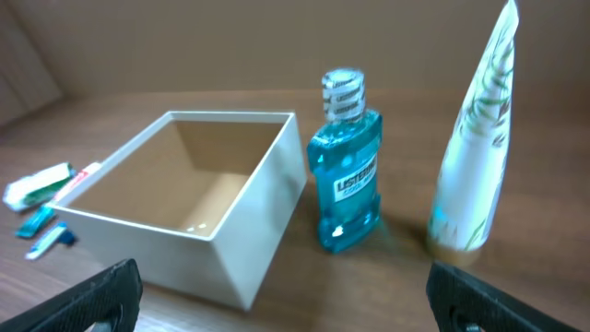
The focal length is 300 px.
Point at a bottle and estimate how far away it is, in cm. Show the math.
Location: (346, 175)
Endpoints: (307, 159), (377, 162)
Span in pixels = sqrt((377 - 307)**2 + (162 - 159)**2) = 70 px
Real span ~ 6.4 cm
Distance = focal length * real span / span in pixels = 300 * 6.4 / 70 = 27.4 cm
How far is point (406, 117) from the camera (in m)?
0.494
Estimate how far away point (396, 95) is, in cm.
56.0
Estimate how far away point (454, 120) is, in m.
0.464
